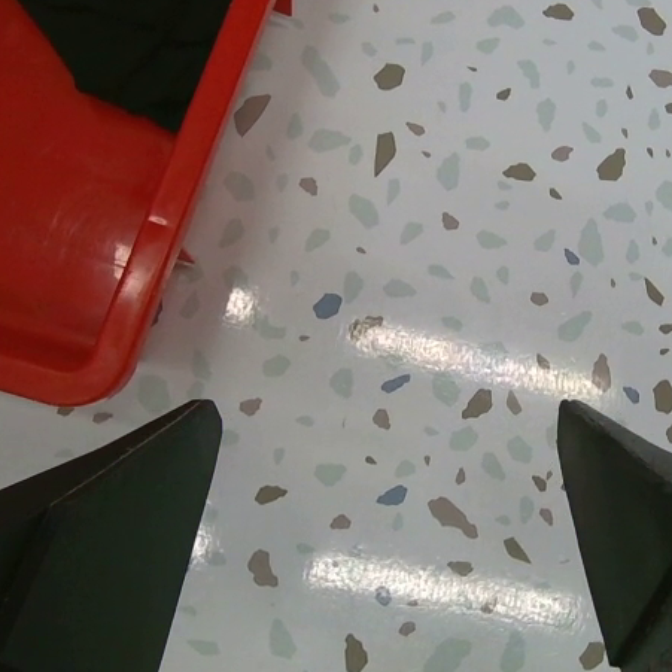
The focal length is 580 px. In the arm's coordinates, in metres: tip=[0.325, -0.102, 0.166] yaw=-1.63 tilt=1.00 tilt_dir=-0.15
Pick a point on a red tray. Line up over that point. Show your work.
Red tray: pixel (61, 194)
Where the gripper would land: (351, 411)
Gap right in the picture ≈ -0.145 m
Gap up in the picture ≈ 0.105 m
Picture right, in the arm's axes = (cos(yaw), sin(yaw)) = (cos(-1.63), sin(-1.63)) = (-0.059, -0.998)
Picture up, in the arm's axes = (-sin(yaw), cos(yaw)) = (0.998, -0.059)
Move = gap right * picture right + gap up * picture up = -0.145 * (-0.059, -0.998) + 0.105 * (0.998, -0.059) = (0.113, 0.139) m
Target = tip + move = (0.325, -0.102) + (0.113, 0.139) = (0.438, 0.037) m
Distance to move = sqrt(0.113^2 + 0.139^2) = 0.179 m
Lined up before moving (within 0.02 m)? 0.179 >= 0.02, so no
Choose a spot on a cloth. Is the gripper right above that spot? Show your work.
Cloth: pixel (131, 23)
Where the gripper would land: (351, 411)
Gap right in the picture ≈ -0.110 m
Gap up in the picture ≈ 0.180 m
Picture right, in the arm's axes = (cos(yaw), sin(yaw)) = (cos(-1.63), sin(-1.63)) = (-0.059, -0.998)
Picture up, in the arm's axes = (-sin(yaw), cos(yaw)) = (0.998, -0.059)
Move = gap right * picture right + gap up * picture up = -0.110 * (-0.059, -0.998) + 0.180 * (0.998, -0.059) = (0.186, 0.099) m
Target = tip + move = (0.325, -0.102) + (0.186, 0.099) = (0.511, -0.003) m
Distance to move = sqrt(0.186^2 + 0.099^2) = 0.211 m
Lined up (within 0.02 m)? 0.211 >= 0.02, so no
